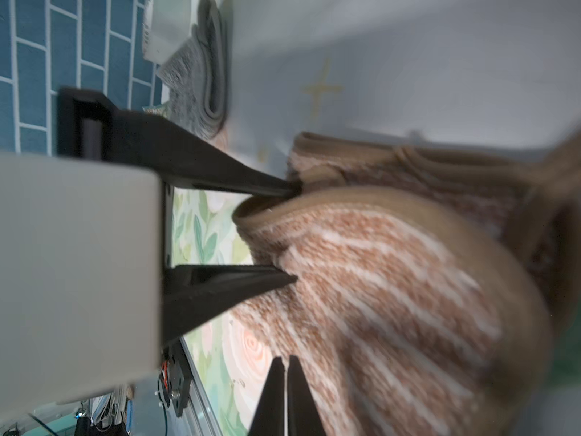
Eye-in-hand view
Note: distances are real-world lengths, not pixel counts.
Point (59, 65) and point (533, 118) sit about 63cm from each other.
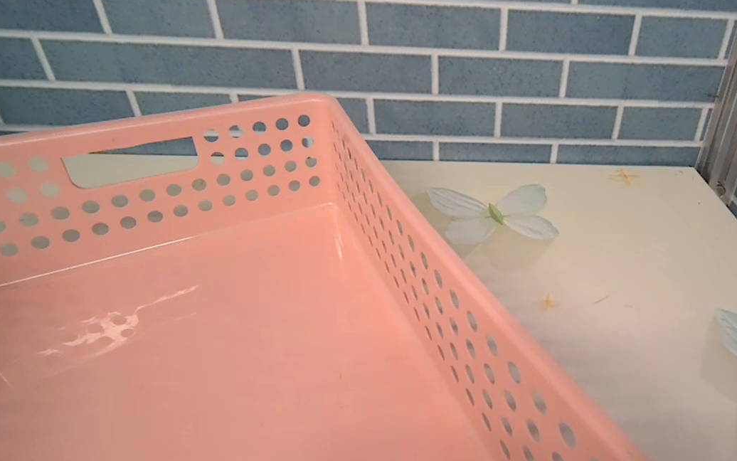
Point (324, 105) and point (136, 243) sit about 15cm from each other.
